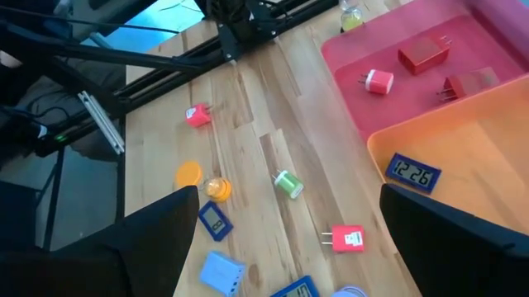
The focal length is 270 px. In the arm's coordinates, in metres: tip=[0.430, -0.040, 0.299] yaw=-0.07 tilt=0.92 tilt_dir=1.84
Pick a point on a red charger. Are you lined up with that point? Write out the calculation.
Red charger: at (347, 240)
Where the gripper would land if it went straight down: (368, 260)
Offset right in the picture ≈ -0.020 m
Offset up in the picture ≈ 0.022 m
Picture right, in the arm's axes = (cos(yaw), sin(yaw)) = (cos(-0.07), sin(-0.07)) = (0.998, -0.070)
Picture up, in the arm's axes = (-sin(yaw), cos(yaw)) = (0.070, 0.998)
Move = offset right · picture right + offset up · picture up = -0.020 · (0.998, -0.070) + 0.022 · (0.070, 0.998) = (-0.018, 0.023) m
Target = tip + move = (0.430, -0.040) + (-0.018, 0.023) = (0.412, -0.017) m
Length of the move = √((-0.018)² + 0.023²) = 0.029 m
Lined up (within 0.02 m)? 0.029 ≥ 0.02, so no
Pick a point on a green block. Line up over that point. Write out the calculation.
Green block: at (287, 183)
Where the gripper would land if it went straight down: (368, 260)
Offset right in the picture ≈ -0.098 m
Offset up in the picture ≈ 0.109 m
Picture right, in the arm's axes = (cos(yaw), sin(yaw)) = (cos(-0.07), sin(-0.07)) = (0.998, -0.070)
Picture up, in the arm's axes = (-sin(yaw), cos(yaw)) = (0.070, 0.998)
Move = offset right · picture right + offset up · picture up = -0.098 · (0.998, -0.070) + 0.109 · (0.070, 0.998) = (-0.090, 0.116) m
Target = tip + move = (0.430, -0.040) + (-0.090, 0.116) = (0.340, 0.076) m
Length of the move = √((-0.090)² + 0.116²) = 0.147 m
Lined up before the move (within 0.02 m)? 0.147 ≥ 0.02, so no
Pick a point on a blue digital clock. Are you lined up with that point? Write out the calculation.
Blue digital clock: at (412, 172)
Where the gripper would land if it went straight down: (368, 260)
Offset right in the picture ≈ 0.076 m
Offset up in the picture ≈ 0.107 m
Picture right, in the arm's axes = (cos(yaw), sin(yaw)) = (cos(-0.07), sin(-0.07)) = (0.998, -0.070)
Picture up, in the arm's axes = (-sin(yaw), cos(yaw)) = (0.070, 0.998)
Move = offset right · picture right + offset up · picture up = 0.076 · (0.998, -0.070) + 0.107 · (0.070, 0.998) = (0.083, 0.101) m
Target = tip + move = (0.430, -0.040) + (0.083, 0.101) = (0.513, 0.061) m
Length of the move = √(0.083² + 0.101²) = 0.131 m
Lined up (within 0.02 m)? 0.131 ≥ 0.02, so no
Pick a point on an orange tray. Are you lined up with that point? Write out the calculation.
Orange tray: at (496, 157)
Where the gripper would land if it went straight down: (368, 260)
Offset right in the picture ≈ 0.178 m
Offset up in the picture ≈ 0.118 m
Picture right, in the arm's axes = (cos(yaw), sin(yaw)) = (cos(-0.07), sin(-0.07)) = (0.998, -0.070)
Picture up, in the arm's axes = (-sin(yaw), cos(yaw)) = (0.070, 0.998)
Move = offset right · picture right + offset up · picture up = 0.178 · (0.998, -0.070) + 0.118 · (0.070, 0.998) = (0.186, 0.105) m
Target = tip + move = (0.430, -0.040) + (0.186, 0.105) = (0.616, 0.065) m
Length of the move = √(0.186² + 0.105²) = 0.214 m
Lined up (within 0.02 m)? 0.214 ≥ 0.02, so no
